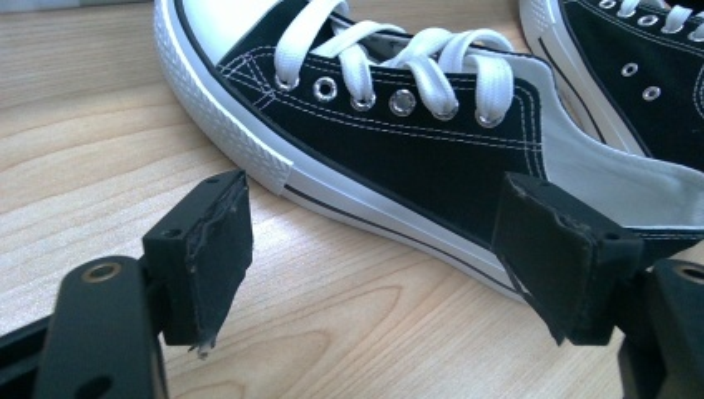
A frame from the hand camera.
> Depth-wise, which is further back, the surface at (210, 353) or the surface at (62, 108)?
the surface at (62, 108)
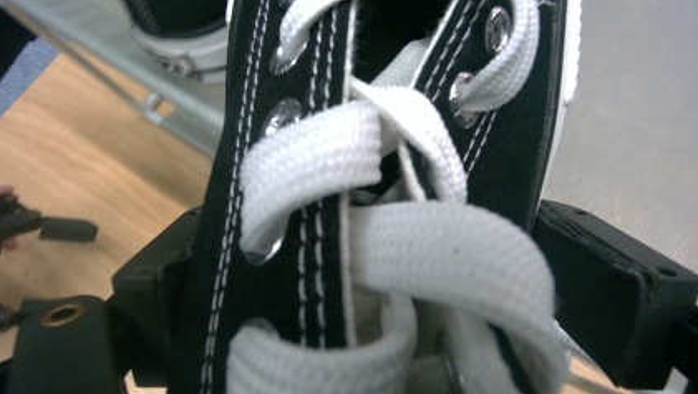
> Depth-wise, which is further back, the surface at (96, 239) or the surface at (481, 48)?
the surface at (96, 239)
